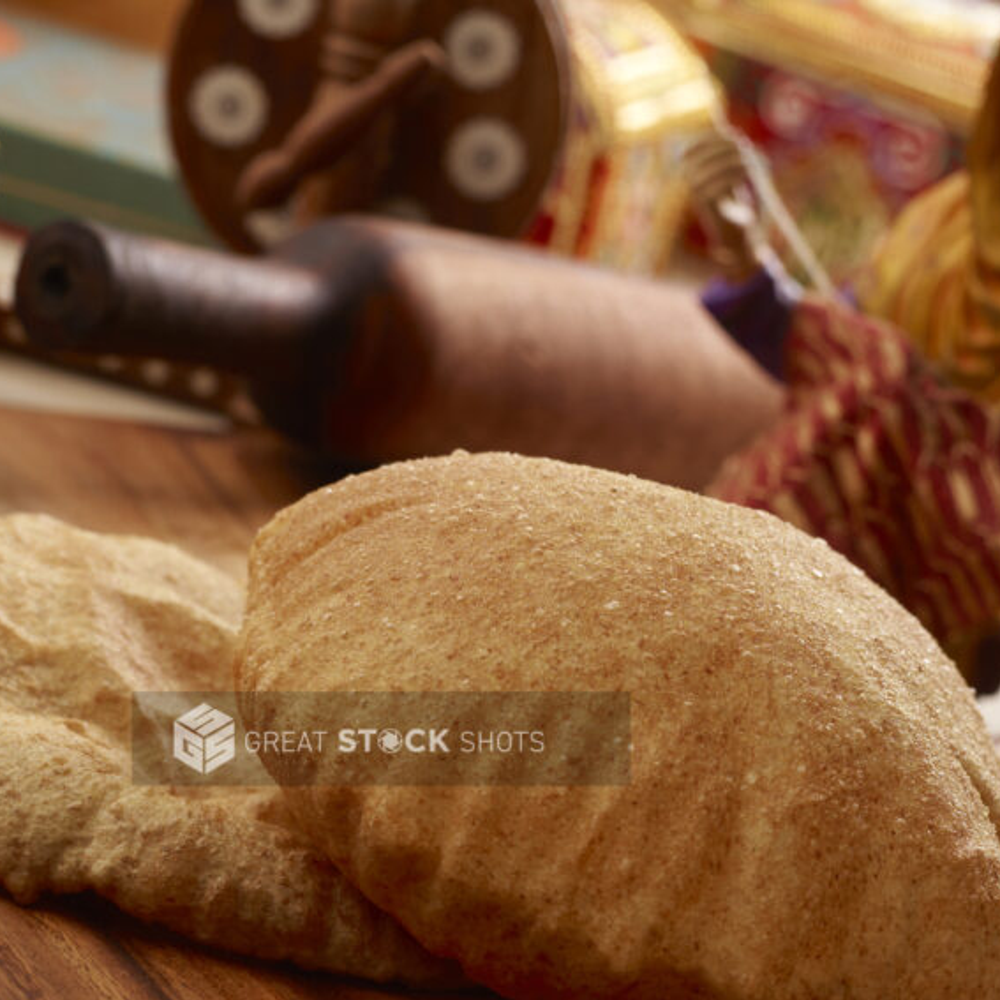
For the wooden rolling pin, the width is 7 centimeters.
